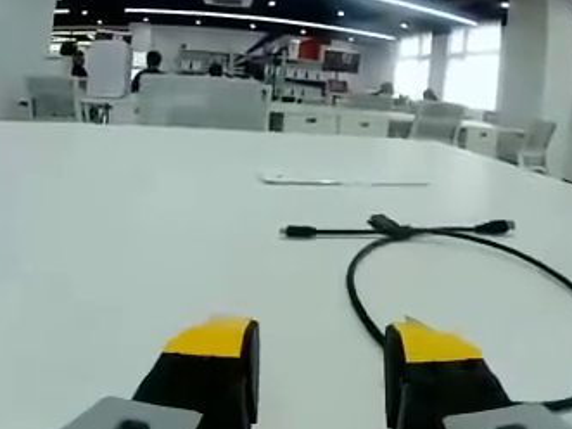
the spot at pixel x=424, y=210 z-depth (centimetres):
48.5
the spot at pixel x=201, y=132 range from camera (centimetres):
102.8
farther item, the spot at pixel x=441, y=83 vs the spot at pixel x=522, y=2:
spot at pixel x=441, y=83
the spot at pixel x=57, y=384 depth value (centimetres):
15.0
